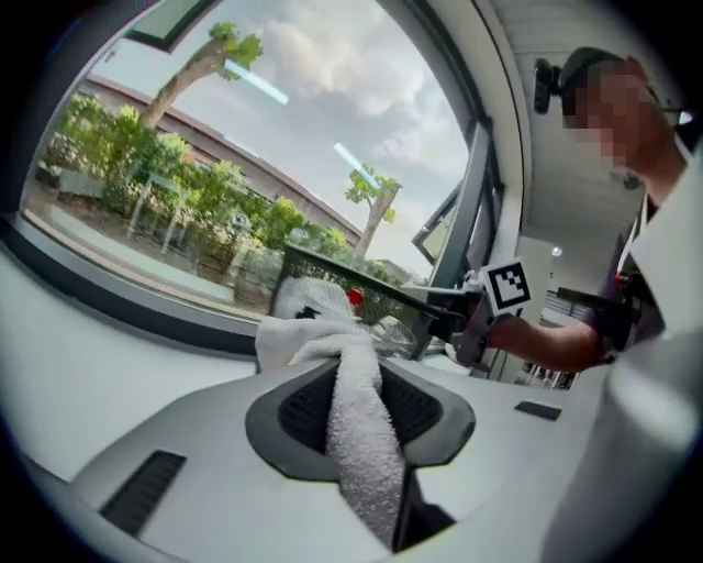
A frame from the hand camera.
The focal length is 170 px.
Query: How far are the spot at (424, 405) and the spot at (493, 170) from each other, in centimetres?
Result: They're about 224.1 centimetres apart.
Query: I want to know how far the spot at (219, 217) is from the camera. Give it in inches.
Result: 14.3 inches.
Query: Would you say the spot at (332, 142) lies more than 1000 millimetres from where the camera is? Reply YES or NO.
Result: NO
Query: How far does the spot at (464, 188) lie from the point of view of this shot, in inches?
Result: The spot at (464, 188) sits about 35.5 inches away.
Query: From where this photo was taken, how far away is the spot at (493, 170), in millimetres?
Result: 1265 millimetres.
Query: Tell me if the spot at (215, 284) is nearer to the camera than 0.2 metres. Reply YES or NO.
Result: NO
